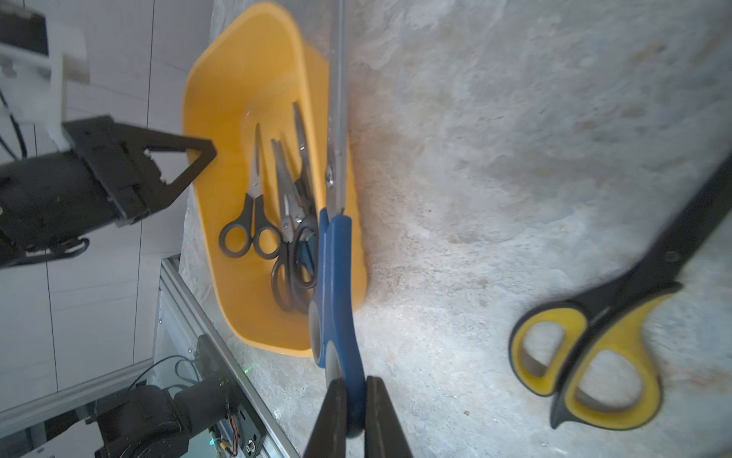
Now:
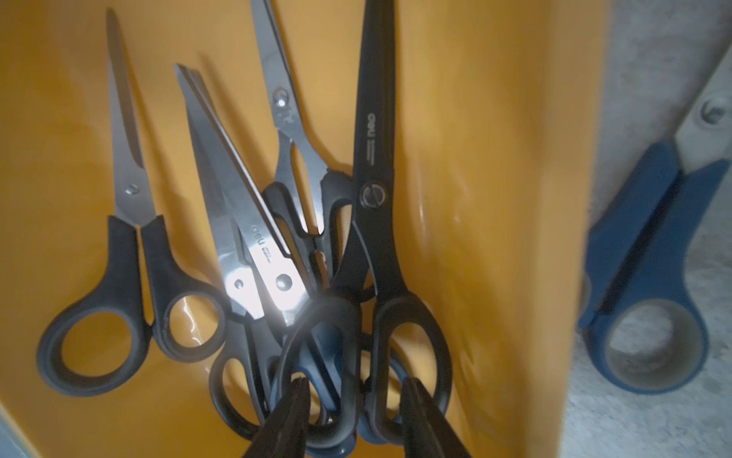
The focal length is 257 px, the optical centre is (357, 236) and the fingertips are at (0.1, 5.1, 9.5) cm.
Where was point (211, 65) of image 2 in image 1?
[284, 138]
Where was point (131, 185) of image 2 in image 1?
[254, 182]
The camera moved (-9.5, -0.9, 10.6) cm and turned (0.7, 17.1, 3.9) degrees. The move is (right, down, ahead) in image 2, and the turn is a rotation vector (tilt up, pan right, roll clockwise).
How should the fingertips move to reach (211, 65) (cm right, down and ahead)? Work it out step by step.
Same point in image 1: (284, 138)
Lens distortion: small
Corrected for the turn = (284, 138) rotated by (-0.7, -17.1, -3.9) degrees = (183, 136)
Disparity in y = 136 - 65 = 71 px
Pixels from centre = 136 - 236 = -100 px
Depth = (focal length * move down - pixels from centre * move ahead) / disparity = (257 * (-0.9) - (-100) * 10.6) / 71 = (-231.3 - (-1060)) / 71 = 828.7 / 71 = 11.7 cm
Right of the camera: about -6.7 cm
Down from the camera: about -7.3 cm
From the fingertips = (right, down, depth) - fingertips = (-6.7, -7.3, 11.7) - (0.1, 5.1, 9.5) = (-6.8, -12.4, 2.2) cm
Would the fingertips close on that exact spot? no
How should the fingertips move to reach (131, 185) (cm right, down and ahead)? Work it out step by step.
Same point in image 1: (254, 182)
Lens distortion: small, but non-square pixels can throw off triangulation
Estimated depth: about 11.3 cm
Right of the camera: about -10.0 cm
Down from the camera: about -2.1 cm
From the fingertips = (right, down, depth) - fingertips = (-10.0, -2.1, 11.3) - (0.1, 5.1, 9.5) = (-10.1, -7.2, 1.8) cm
Would the fingertips close on that exact spot? no
